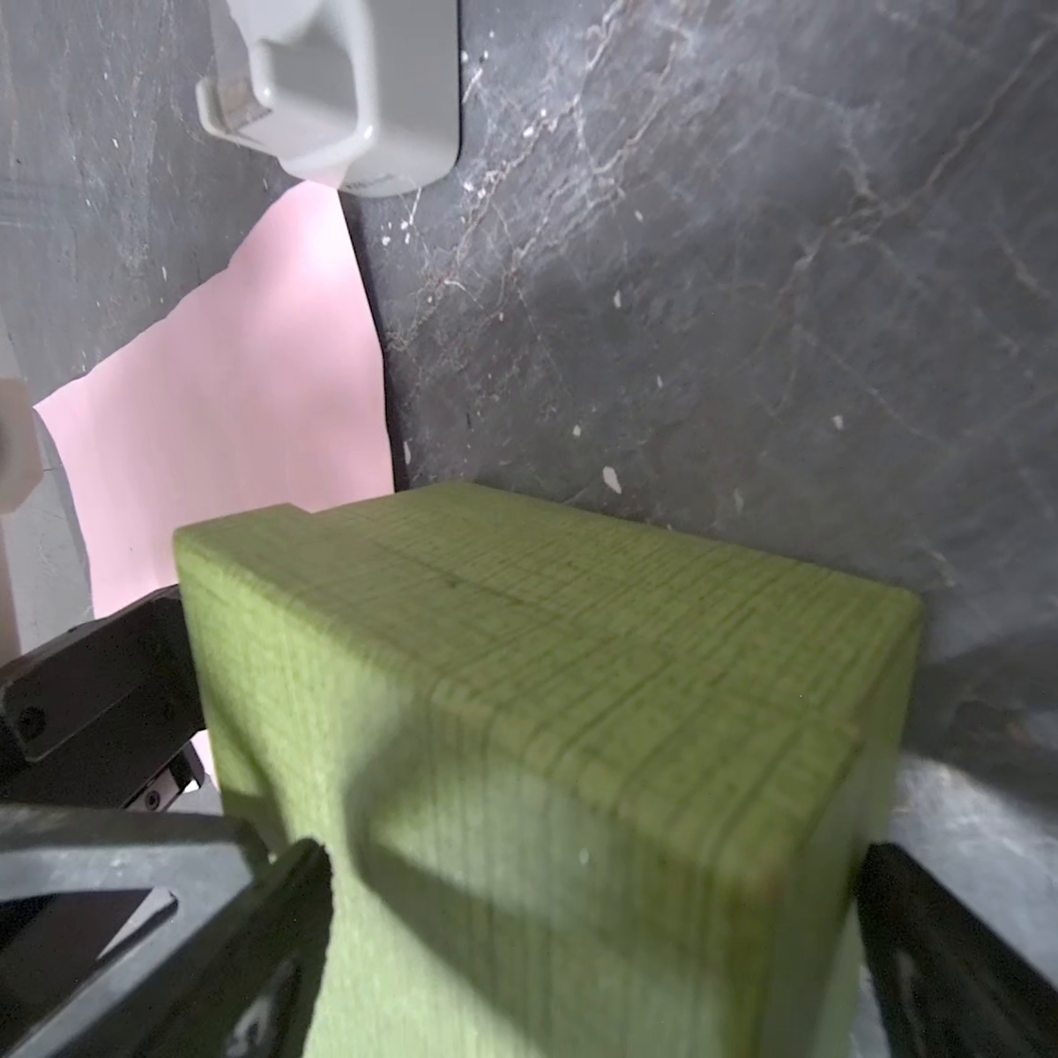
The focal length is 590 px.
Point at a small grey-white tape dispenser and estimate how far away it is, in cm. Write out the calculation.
Location: (346, 91)
Endpoints: (197, 98), (460, 98)
Apparent size = 460 − 197 = 263 px
True size ≈ 6.0 cm
Distance = focal length × true size ÷ apparent size = 590 × 6.0 ÷ 263 = 13.5 cm
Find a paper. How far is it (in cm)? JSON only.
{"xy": [248, 367], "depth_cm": 25.4}
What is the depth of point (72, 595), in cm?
67.5
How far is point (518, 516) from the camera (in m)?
0.142
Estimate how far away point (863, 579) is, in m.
0.110
